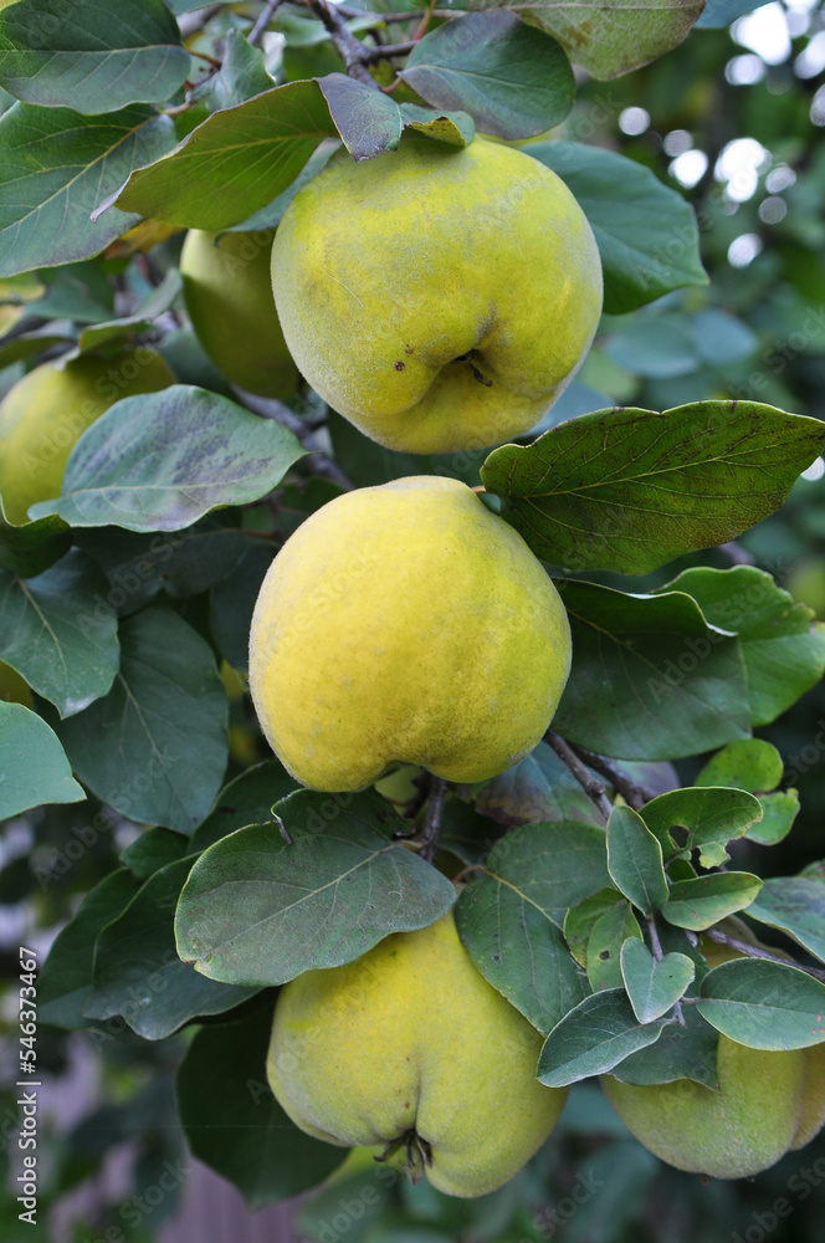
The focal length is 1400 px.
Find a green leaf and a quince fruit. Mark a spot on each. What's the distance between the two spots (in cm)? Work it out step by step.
Green leaf: at (305, 890), depth ≈ 36.0 cm
Quince fruit: at (439, 292), depth ≈ 35.6 cm
Offset across the image ≈ 15.7 cm
Depth offset = 36.0 − 35.6 = 0.4 cm
Total distance = √(offset across the image² + depth offset²) = √(15.7² + 0.4²) = 15.7 cm
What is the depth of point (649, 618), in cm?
40.1
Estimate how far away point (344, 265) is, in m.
0.36
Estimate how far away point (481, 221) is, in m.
0.35
